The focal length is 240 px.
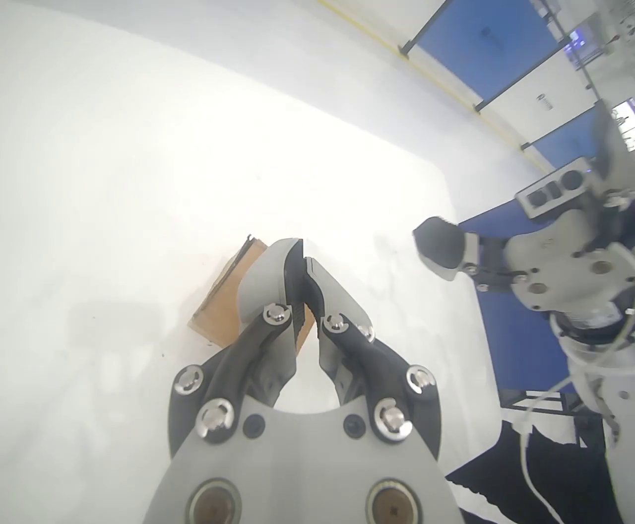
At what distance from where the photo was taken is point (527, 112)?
2969 mm

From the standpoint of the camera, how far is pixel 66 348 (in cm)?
17.8

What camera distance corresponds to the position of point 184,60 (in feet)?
1.023

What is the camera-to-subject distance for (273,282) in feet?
0.330

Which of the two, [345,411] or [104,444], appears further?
[104,444]

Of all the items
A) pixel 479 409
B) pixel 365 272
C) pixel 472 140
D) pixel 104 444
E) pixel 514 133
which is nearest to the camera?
pixel 104 444

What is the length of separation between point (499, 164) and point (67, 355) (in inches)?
156.84

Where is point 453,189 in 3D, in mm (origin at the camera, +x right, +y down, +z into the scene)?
(1309, -647, 2099)

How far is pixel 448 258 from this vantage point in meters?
0.186

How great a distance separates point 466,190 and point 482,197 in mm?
290

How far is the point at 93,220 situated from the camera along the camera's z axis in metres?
0.213

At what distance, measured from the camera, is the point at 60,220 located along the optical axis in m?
0.200

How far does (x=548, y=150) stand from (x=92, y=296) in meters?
5.471

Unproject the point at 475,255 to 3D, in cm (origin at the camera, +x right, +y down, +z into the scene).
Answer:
(13.3, -0.5, 18.5)

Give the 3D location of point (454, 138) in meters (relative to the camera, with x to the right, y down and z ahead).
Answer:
(1.546, -1.309, 2.442)

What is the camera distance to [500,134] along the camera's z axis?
326.5cm

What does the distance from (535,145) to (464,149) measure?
2.145 m

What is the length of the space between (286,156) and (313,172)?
47 millimetres

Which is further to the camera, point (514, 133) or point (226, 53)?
point (514, 133)

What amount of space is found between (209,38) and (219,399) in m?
1.895

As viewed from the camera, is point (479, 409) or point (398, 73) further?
point (398, 73)

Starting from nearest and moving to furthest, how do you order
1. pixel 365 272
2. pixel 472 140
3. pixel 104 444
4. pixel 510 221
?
pixel 104 444, pixel 365 272, pixel 510 221, pixel 472 140

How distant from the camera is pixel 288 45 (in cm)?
161.4
